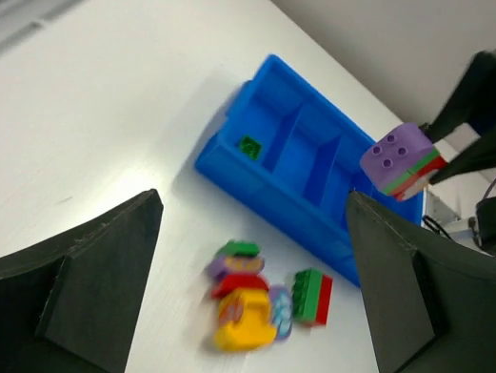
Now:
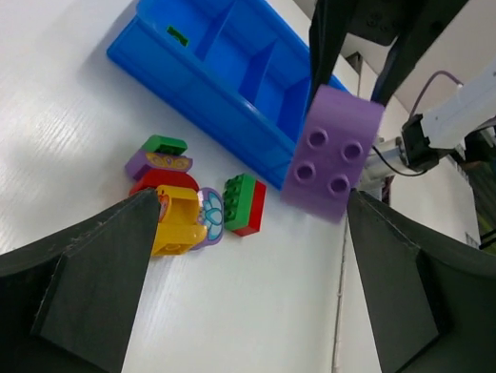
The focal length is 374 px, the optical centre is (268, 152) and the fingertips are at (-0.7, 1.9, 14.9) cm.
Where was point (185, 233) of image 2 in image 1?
[258, 332]
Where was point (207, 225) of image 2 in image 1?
[277, 322]
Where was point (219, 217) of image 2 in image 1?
[288, 313]
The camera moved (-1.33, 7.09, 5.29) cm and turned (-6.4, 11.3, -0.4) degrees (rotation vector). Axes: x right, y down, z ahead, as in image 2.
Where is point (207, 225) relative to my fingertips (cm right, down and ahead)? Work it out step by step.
Same point in image 1: (277, 322)
Lens distortion: small
Without the rotation = (277, 322) rotated by (6.4, -11.3, 0.4) degrees = (203, 276)
Disparity in y = 276 - 225 = 51 px
Pixels from centre = 276 - 152 = 124 px
Depth = (focal length · move down - pixels from centre · move ahead) / disparity = (374 · 7.09 - 124 · 5.29) / 51 = (2651.66 - 655.96) / 51 = 1995.7 / 51 = 39.1 cm
Right of the camera = (x - centre x) · depth / focal length = (207 - 268) · 39.1 / 374 = -6.4 cm
Down from the camera = (y - centre y) · depth / focal length = (225 - 152) · 39.1 / 374 = 7.6 cm
From the fingertips = (right, down, depth) - fingertips = (-6.4, 7.6, 39.1) - (-0.7, 1.9, 14.9) = (-5.7, 5.7, 24.2) cm
Would closing now pinch that exact spot? no
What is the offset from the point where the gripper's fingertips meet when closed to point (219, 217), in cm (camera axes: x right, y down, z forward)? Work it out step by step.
Same point in image 1: (288, 313)
Lens distortion: small
Without the rotation = (288, 313) rotated by (6.4, -11.3, 0.4) degrees = (214, 267)
Disparity in y = 267 - 217 = 50 px
Pixels from centre = 267 - 152 = 115 px
Depth = (focal length · move down - pixels from centre · move ahead) / disparity = (374 · 7.09 - 115 · 5.29) / 50 = (2651.66 - 608.35) / 50 = 2043.31 / 50 = 40.9 cm
Right of the camera = (x - centre x) · depth / focal length = (219 - 268) · 40.9 / 374 = -5.4 cm
Down from the camera = (y - centre y) · depth / focal length = (217 - 152) · 40.9 / 374 = 7.1 cm
From the fingertips = (right, down, depth) - fingertips = (-5.4, 7.1, 40.9) - (-0.7, 1.9, 14.9) = (-4.7, 5.2, 26.0) cm
Would closing now pinch that exact spot? no
